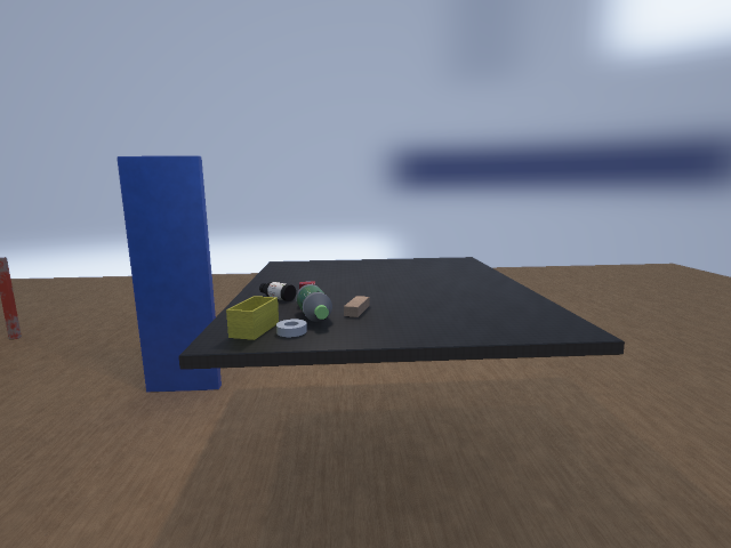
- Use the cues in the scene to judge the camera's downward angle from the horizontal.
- approx. 12°
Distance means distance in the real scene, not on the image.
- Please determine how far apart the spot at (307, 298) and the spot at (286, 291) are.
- approx. 205 millimetres
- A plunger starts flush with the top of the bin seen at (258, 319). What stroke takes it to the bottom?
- approx. 58 millimetres
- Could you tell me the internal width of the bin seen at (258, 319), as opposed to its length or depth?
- approx. 53 millimetres
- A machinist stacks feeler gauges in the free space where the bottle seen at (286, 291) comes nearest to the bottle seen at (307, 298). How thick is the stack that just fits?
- approx. 97 millimetres
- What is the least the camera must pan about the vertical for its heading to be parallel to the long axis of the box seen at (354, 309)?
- approx. 17°
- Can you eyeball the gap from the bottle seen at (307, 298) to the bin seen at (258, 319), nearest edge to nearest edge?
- approx. 55 millimetres
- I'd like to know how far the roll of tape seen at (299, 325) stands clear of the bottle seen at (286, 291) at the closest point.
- approx. 215 millimetres
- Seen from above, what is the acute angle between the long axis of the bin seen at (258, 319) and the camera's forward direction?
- approx. 15°
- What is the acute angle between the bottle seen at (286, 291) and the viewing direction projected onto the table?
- approx. 53°
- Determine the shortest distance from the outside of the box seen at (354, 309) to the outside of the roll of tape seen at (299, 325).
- approx. 123 millimetres
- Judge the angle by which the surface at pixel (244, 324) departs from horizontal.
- approx. 90°
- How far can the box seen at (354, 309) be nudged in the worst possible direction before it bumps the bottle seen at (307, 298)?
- approx. 34 millimetres
